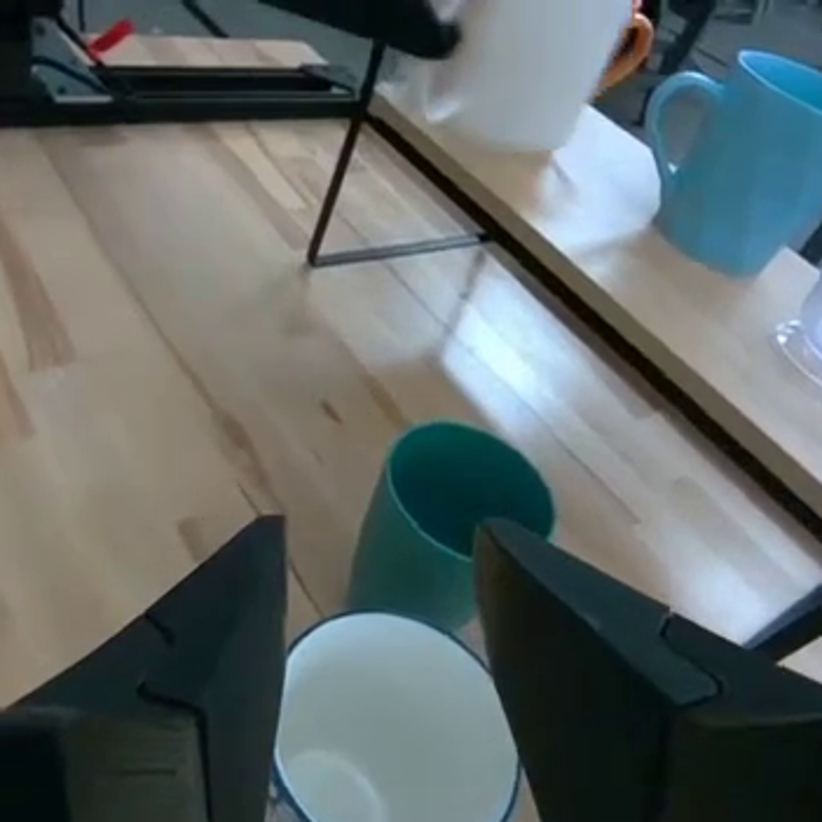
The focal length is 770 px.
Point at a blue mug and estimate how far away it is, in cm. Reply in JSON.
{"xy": [792, 132], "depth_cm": 38.3}
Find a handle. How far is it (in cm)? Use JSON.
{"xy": [689, 80], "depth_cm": 41.3}
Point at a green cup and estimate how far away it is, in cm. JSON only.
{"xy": [460, 478], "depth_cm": 36.9}
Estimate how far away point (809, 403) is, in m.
0.37
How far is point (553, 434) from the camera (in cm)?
53.5
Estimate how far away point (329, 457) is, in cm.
46.1
